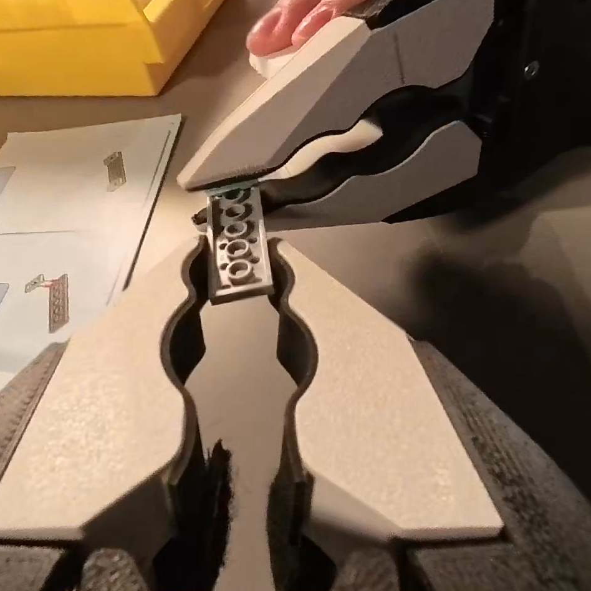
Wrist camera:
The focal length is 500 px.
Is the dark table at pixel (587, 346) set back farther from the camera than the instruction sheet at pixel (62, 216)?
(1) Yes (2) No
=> (2) No
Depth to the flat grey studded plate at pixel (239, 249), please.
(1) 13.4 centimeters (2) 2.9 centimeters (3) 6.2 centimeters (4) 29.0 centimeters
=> (1) 13.4 centimeters
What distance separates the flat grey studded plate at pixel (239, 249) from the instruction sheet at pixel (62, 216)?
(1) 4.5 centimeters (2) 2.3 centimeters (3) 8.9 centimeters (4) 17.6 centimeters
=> (4) 17.6 centimeters
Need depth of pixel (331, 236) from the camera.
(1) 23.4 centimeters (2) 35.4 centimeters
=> (1) 23.4 centimeters
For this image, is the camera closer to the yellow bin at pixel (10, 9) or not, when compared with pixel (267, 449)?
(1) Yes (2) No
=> (2) No
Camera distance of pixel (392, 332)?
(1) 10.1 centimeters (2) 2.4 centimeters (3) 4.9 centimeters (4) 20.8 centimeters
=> (1) 10.1 centimeters
